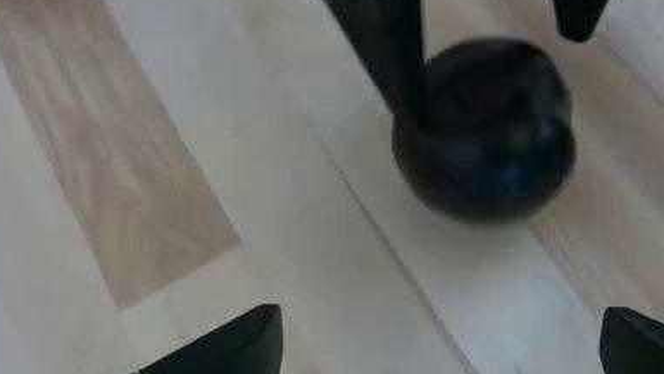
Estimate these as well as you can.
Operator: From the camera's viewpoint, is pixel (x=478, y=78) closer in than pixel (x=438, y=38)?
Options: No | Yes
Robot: Yes
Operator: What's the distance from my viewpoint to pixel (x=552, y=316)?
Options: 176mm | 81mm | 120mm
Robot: 176mm
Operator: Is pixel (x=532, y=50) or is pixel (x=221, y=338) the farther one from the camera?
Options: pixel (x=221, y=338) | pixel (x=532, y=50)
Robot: pixel (x=532, y=50)
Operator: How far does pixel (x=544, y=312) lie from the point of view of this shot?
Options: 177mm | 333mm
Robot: 177mm
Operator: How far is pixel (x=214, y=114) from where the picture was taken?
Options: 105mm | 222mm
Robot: 222mm
